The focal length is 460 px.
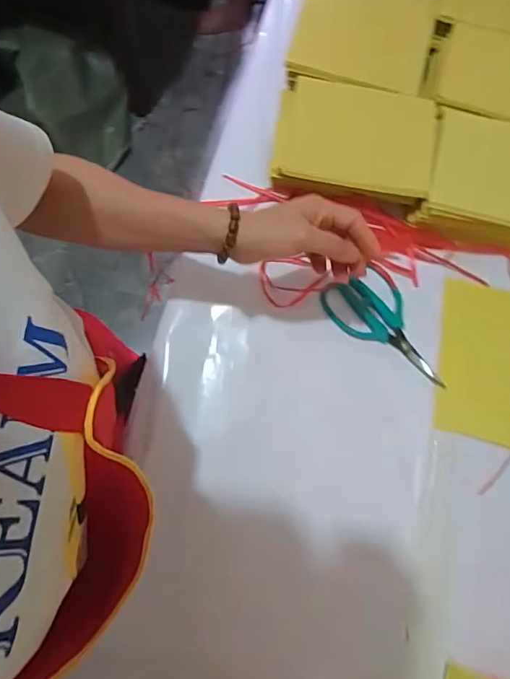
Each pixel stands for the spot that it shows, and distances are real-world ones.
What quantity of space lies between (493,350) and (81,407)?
444 mm

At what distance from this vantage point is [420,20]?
664 millimetres

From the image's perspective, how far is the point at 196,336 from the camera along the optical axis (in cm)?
51.3

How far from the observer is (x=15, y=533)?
8.94 inches

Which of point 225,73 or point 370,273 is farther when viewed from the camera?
point 225,73

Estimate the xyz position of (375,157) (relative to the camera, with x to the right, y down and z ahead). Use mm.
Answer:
(178, -273, 649)

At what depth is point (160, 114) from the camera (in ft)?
5.09

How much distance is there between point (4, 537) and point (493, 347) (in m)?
0.49

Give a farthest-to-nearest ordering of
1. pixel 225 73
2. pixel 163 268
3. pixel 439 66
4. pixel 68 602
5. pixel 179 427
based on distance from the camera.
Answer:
pixel 225 73 → pixel 163 268 → pixel 439 66 → pixel 179 427 → pixel 68 602

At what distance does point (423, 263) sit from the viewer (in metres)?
0.55

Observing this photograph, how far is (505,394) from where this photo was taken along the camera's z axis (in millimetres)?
520

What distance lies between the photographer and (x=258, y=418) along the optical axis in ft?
1.66

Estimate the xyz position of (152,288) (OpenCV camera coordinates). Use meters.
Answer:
(-0.323, -0.172, 1.417)

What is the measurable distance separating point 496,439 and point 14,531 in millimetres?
452

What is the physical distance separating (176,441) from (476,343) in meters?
0.34

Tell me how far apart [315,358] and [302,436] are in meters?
0.08

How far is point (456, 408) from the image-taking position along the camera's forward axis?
0.51 metres

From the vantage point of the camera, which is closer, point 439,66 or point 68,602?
point 68,602

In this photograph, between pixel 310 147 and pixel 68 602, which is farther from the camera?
pixel 310 147

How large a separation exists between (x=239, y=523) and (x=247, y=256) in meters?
0.26

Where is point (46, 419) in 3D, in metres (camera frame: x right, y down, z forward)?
(-0.104, 0.036, 0.234)

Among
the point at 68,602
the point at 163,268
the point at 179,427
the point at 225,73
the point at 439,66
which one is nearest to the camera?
the point at 68,602

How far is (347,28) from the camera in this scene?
712 mm
